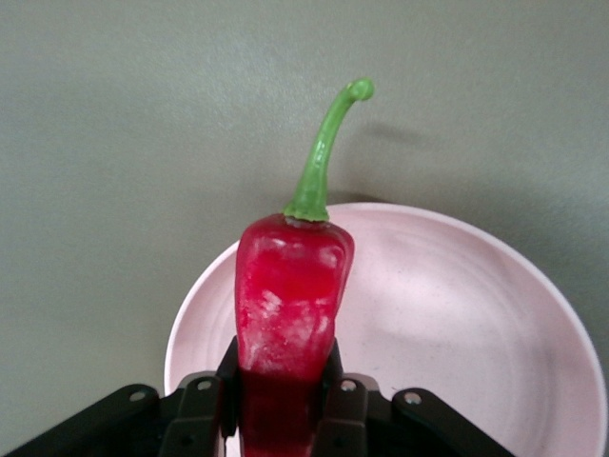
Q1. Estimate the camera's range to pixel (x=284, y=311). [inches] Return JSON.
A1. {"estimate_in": 4.5}

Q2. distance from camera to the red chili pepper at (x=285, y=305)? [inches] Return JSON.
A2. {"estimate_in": 4.5}

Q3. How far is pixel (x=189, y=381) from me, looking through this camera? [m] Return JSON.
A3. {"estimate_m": 0.120}

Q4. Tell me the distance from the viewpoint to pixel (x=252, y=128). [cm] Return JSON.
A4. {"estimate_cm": 17.9}

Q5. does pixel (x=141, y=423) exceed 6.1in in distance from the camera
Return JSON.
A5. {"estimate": false}

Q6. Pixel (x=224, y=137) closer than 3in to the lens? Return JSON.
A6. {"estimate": false}

